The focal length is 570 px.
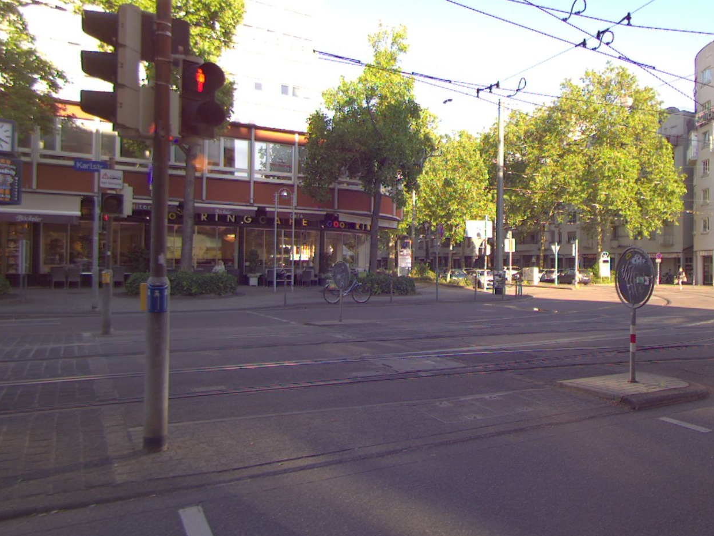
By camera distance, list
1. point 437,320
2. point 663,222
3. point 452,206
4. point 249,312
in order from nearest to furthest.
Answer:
point 437,320
point 249,312
point 452,206
point 663,222

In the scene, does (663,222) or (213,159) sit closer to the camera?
(213,159)

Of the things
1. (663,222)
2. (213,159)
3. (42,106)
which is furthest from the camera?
(663,222)

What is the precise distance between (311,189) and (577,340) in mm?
18400

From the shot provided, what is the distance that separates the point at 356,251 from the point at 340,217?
5156mm

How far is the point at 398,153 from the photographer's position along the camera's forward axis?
80.9 feet

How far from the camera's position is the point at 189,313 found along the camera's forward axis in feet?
58.7

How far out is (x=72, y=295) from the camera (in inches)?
873

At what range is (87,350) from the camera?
30.2ft

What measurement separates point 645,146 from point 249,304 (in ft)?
164

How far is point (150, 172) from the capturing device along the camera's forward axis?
13.8 ft

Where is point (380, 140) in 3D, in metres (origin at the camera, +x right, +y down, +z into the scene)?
(1.19, -5.99, 27.65)

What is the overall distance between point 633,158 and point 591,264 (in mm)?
17710

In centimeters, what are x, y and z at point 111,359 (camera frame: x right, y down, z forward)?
(-337, 122, 831)

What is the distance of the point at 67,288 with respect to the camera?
25.9 metres

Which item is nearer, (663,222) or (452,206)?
(452,206)

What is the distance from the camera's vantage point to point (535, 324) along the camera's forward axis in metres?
12.7

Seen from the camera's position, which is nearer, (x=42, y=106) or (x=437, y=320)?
(x=437, y=320)

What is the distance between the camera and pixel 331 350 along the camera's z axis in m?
8.98

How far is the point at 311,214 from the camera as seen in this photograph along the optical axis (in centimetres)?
3043

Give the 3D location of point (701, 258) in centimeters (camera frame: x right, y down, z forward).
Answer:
(3810, -98, 5926)

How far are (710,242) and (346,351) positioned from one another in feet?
180

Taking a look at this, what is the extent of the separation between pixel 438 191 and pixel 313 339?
31.9 meters
